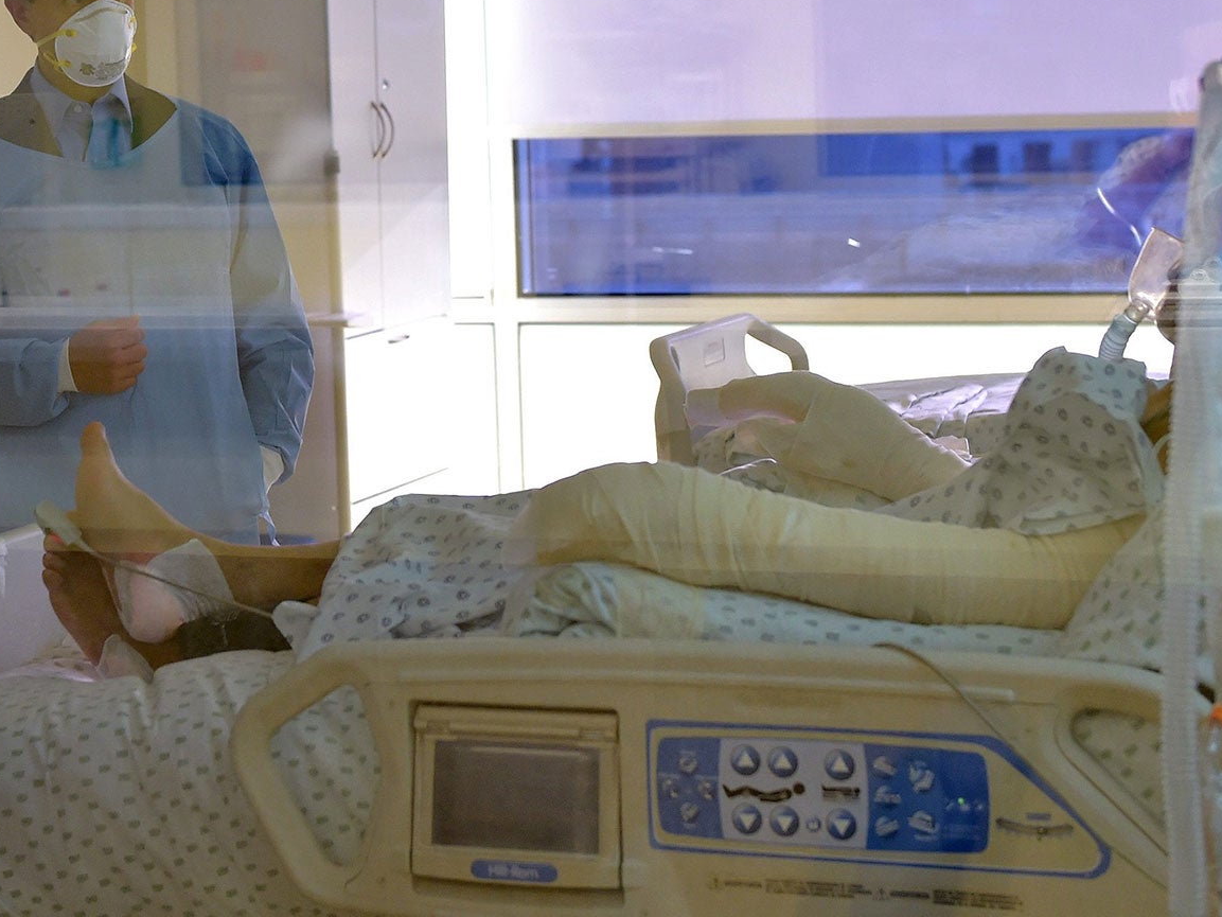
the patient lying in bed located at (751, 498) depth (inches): 100.4
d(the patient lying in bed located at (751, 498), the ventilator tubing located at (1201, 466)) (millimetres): 468
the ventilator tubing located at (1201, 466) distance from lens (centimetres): 225.0
